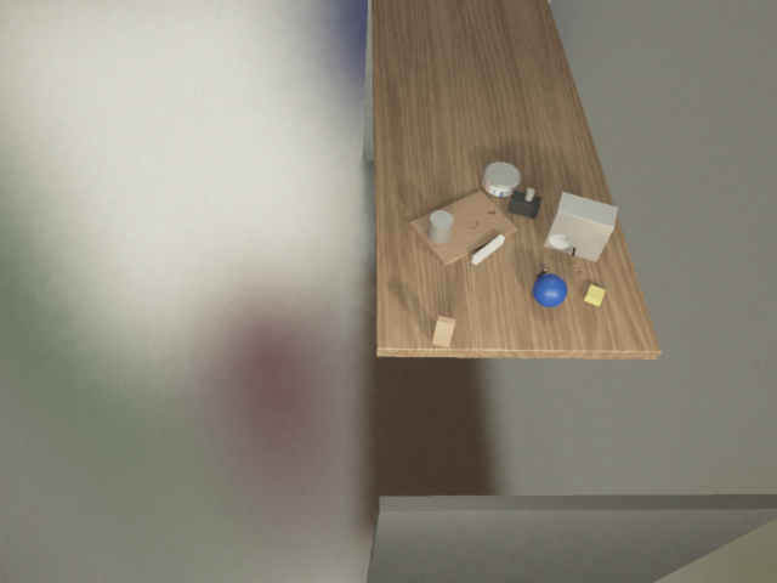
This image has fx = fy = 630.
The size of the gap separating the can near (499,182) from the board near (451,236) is 0.5 inches.
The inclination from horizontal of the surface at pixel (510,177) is 2°.
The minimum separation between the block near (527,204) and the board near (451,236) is 0.8 inches.
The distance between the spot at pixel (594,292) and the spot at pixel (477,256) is 9.5 inches.
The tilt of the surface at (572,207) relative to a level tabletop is 0°.
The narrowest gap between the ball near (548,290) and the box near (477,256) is 4.7 inches.
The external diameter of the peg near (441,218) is 1.9 inches.
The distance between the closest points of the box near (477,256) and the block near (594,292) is 7.8 inches.
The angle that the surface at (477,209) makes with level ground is 0°.
